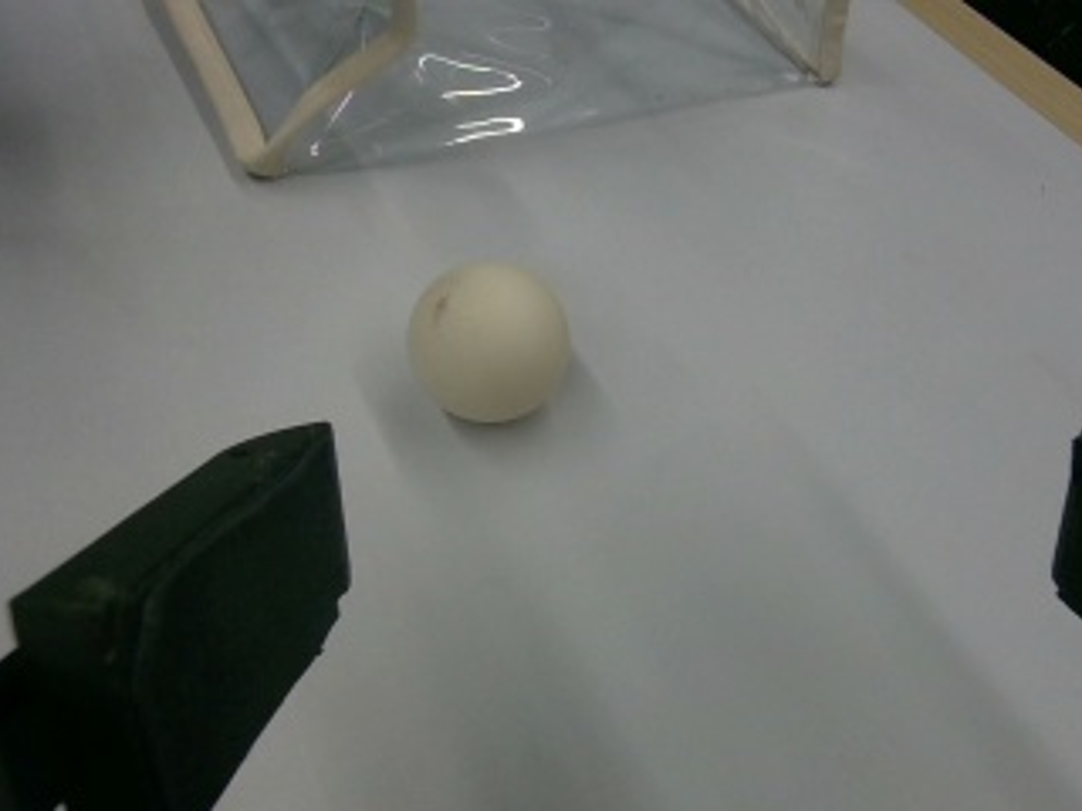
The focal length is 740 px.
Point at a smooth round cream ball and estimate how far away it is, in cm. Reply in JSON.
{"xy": [488, 339], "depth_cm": 16.5}
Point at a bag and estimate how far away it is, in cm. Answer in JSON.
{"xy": [353, 82], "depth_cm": 21.9}
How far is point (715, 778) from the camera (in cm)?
15.1
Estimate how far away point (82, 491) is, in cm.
16.4
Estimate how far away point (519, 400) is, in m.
0.17
